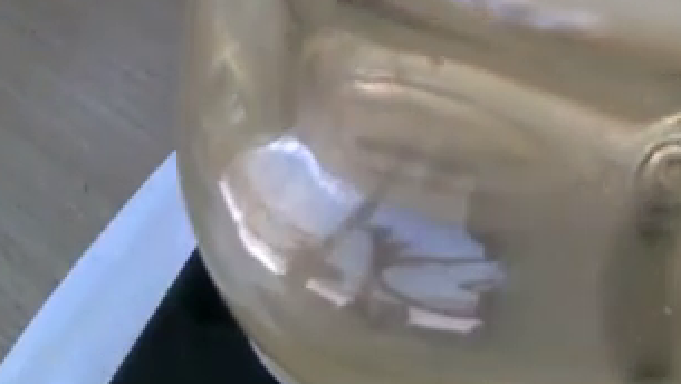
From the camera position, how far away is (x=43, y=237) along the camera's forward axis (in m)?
0.364

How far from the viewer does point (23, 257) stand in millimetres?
361

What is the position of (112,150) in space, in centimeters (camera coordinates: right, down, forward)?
(-11.0, -2.2, 37.7)

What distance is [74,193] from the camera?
37.1cm

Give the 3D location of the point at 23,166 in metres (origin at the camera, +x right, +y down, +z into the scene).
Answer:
(-0.153, -0.014, 0.383)

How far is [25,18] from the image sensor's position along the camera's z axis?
426 millimetres

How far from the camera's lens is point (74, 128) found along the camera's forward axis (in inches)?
15.26

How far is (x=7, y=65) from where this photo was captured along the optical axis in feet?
1.358

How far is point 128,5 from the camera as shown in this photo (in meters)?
0.419

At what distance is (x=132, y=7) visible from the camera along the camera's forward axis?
0.417 m

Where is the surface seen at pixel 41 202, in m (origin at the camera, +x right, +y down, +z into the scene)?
(-0.140, 0.003, 0.372)

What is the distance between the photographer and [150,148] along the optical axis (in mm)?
374
